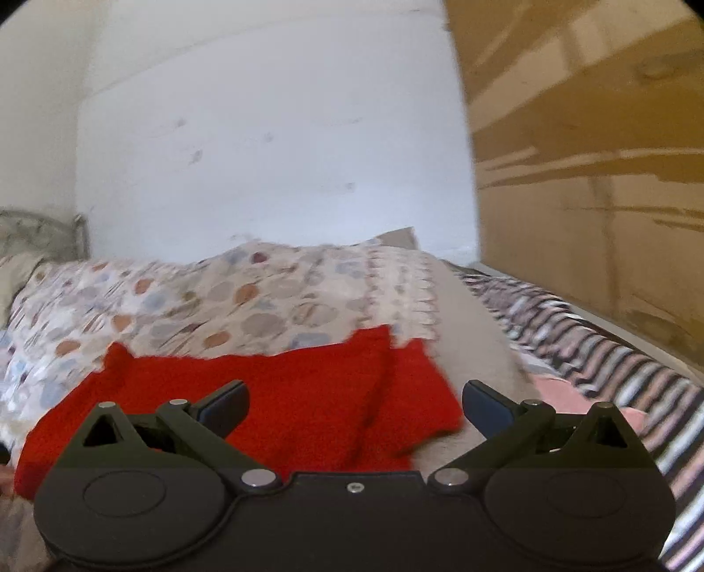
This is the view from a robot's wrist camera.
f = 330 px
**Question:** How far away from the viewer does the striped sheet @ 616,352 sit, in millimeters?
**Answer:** 320 mm.

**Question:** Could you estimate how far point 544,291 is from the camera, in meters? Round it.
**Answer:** 0.59 m.

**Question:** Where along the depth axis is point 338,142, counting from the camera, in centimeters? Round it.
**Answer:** 145 cm.

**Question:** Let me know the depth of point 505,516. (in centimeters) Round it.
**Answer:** 4 cm.

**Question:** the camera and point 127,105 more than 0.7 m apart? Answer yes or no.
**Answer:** Yes.

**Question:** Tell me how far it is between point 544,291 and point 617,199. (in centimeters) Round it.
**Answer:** 29 cm.

